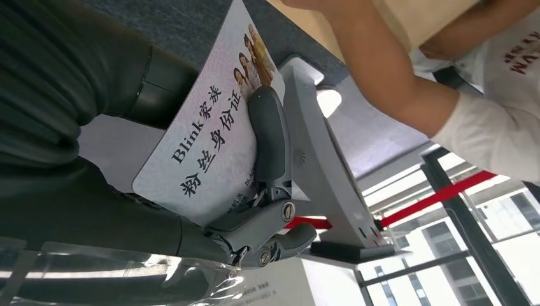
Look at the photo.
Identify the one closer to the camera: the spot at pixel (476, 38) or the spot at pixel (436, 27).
The spot at pixel (436, 27)
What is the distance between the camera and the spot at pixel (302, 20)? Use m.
0.429 m
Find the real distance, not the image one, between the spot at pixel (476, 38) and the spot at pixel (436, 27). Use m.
0.155 m
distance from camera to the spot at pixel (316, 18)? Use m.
0.433 m
